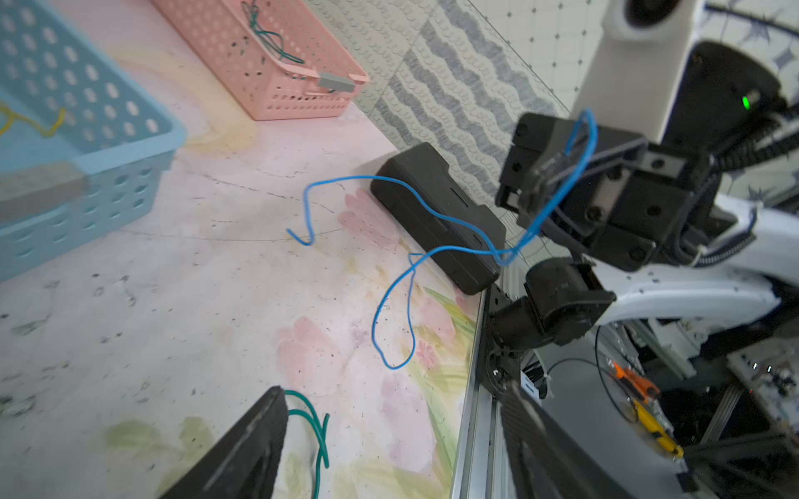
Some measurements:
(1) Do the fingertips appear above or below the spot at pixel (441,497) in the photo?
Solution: above
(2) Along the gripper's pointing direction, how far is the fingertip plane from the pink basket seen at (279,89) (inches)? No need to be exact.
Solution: 13 in
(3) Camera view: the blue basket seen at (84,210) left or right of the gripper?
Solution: left
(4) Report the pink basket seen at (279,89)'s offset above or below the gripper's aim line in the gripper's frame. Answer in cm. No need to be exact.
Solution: up: 9 cm
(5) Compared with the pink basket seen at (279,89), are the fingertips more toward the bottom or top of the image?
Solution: bottom
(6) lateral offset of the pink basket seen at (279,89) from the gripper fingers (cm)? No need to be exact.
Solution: left: 14 cm
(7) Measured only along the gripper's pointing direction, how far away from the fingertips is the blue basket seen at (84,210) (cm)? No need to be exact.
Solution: 9 cm
